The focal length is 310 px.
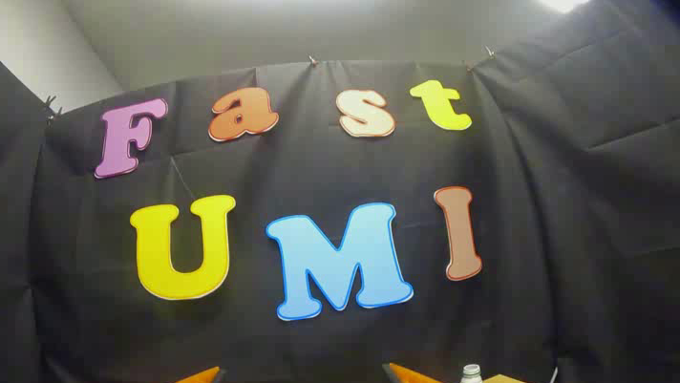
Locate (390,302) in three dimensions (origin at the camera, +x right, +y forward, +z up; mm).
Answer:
(147, 818, -348)

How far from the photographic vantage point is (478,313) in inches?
34.36

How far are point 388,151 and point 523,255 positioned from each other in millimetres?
630

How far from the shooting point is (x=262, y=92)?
3.582ft

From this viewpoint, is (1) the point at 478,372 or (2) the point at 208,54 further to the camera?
(2) the point at 208,54

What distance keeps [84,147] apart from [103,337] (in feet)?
2.52

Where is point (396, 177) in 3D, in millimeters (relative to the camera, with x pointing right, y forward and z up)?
(183, 1002, 57)

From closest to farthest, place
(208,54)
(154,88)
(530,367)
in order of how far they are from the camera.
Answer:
(530,367) < (154,88) < (208,54)

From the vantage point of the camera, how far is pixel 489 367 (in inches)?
31.94

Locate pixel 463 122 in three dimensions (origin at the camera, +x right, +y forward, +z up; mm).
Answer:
(510, 1209, 344)

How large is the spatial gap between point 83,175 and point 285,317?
87.2 centimetres

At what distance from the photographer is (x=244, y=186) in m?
0.89

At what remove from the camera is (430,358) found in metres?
0.78

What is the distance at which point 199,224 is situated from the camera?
0.82 metres

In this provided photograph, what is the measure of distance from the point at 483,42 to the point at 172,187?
215.5 centimetres

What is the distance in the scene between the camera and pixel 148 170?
2.839ft

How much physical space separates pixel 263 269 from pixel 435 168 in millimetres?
680

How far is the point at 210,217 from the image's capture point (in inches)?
32.75

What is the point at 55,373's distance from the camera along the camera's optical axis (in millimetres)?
504

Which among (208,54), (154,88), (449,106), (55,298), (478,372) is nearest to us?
(478,372)

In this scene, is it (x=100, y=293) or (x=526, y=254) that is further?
(x=526, y=254)

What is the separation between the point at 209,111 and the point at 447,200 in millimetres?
878

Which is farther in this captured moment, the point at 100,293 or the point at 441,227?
the point at 441,227
